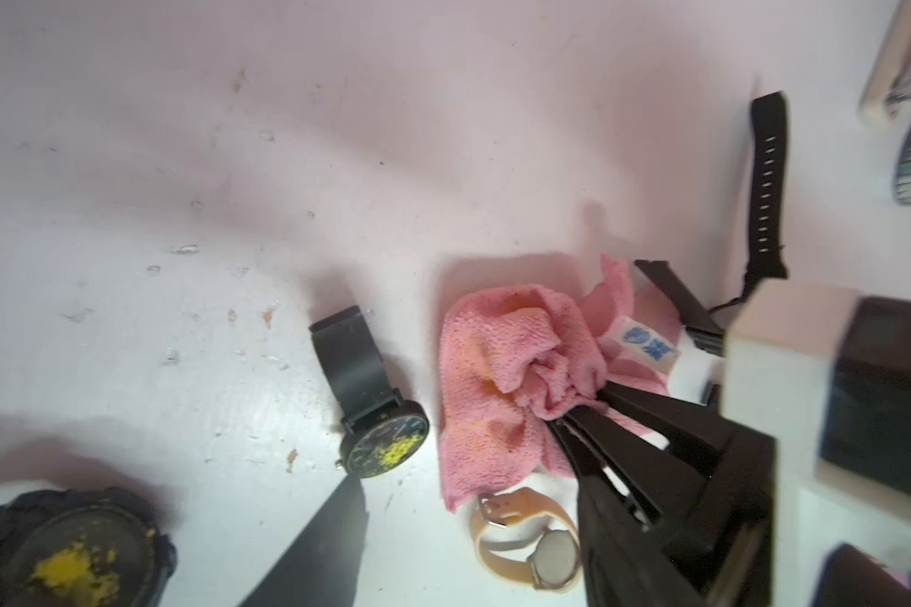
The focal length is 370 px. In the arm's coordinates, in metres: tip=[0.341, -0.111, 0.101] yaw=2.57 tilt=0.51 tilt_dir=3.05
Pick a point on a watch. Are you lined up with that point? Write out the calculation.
Watch: at (386, 423)
Going straight down, the gripper lands at: (384, 362)
Offset right in the picture ≈ -0.005 m
Offset up in the picture ≈ -0.018 m
Picture right, in the arm's axes = (cos(yaw), sin(yaw)) = (cos(2.57), sin(2.57)) = (-0.841, 0.541)
Picture up, in the arm's axes = (-sin(yaw), cos(yaw)) = (-0.541, -0.841)
Move = offset right × picture right + offset up × picture up = -0.005 × (-0.841, 0.541) + (-0.018) × (-0.541, -0.841) = (0.014, 0.012) m
Target = tip + move = (0.341, -0.111) + (0.014, 0.012) = (0.355, -0.099) m
Distance to move = √(0.014² + 0.012²) = 0.018 m
Lined up (within 0.02 m)? 0.018 < 0.02, so yes
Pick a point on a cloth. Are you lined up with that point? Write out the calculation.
Cloth: at (529, 350)
Going straight down, the gripper lands at: (384, 362)
Offset right in the picture ≈ 0.062 m
Offset up in the picture ≈ 0.004 m
Picture right, in the arm's axes = (cos(yaw), sin(yaw)) = (cos(2.57), sin(2.57)) = (-0.841, 0.541)
Picture up, in the arm's axes = (-sin(yaw), cos(yaw)) = (-0.541, -0.841)
Move = offset right × picture right + offset up × picture up = 0.062 × (-0.841, 0.541) + 0.004 × (-0.541, -0.841) = (-0.054, 0.030) m
Target = tip + move = (0.341, -0.111) + (-0.054, 0.030) = (0.287, -0.081) m
Distance to move = √((-0.054)² + 0.030²) = 0.062 m
Lined up (within 0.02 m)? 0.062 ≥ 0.02, so no
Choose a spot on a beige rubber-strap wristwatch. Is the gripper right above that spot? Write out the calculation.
Beige rubber-strap wristwatch: at (551, 572)
Going straight down, the gripper lands at: (384, 362)
Offset right in the picture ≈ 0.093 m
Offset up in the picture ≈ -0.147 m
Picture right, in the arm's axes = (cos(yaw), sin(yaw)) = (cos(2.57), sin(2.57)) = (-0.841, 0.541)
Picture up, in the arm's axes = (-sin(yaw), cos(yaw)) = (-0.541, -0.841)
Move = offset right × picture right + offset up × picture up = 0.093 × (-0.841, 0.541) + (-0.147) × (-0.541, -0.841) = (0.001, 0.174) m
Target = tip + move = (0.341, -0.111) + (0.001, 0.174) = (0.342, 0.063) m
Distance to move = √(0.001² + 0.174²) = 0.174 m
Lined up (within 0.02 m)? 0.174 ≥ 0.02, so no
